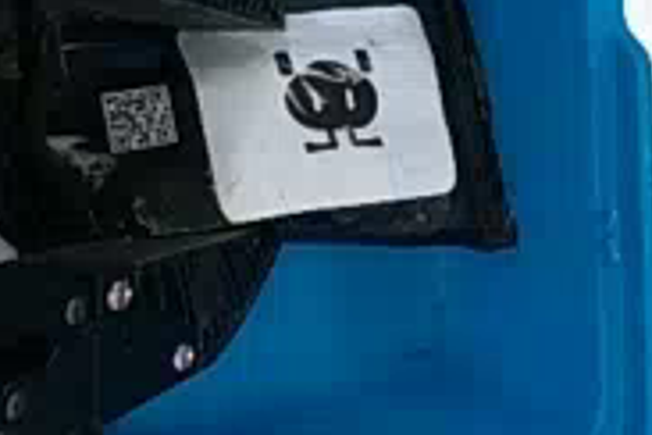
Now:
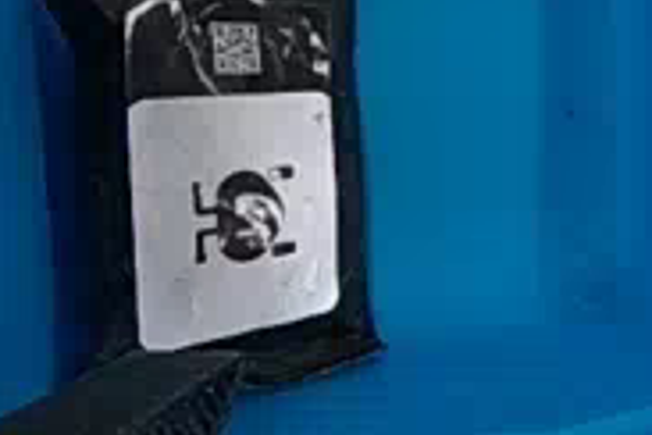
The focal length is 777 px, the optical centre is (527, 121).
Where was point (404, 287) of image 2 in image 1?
hidden
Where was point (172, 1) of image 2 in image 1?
out of view
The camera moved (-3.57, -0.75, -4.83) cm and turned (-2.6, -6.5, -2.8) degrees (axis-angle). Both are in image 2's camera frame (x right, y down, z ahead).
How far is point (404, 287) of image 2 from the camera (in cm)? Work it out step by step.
Match in image 1: hidden, so can't triangulate
Estimated depth: about 26.3 cm
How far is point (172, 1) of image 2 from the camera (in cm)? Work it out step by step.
Match in image 1: out of view, so can't triangulate
Estimated depth: about 19.5 cm
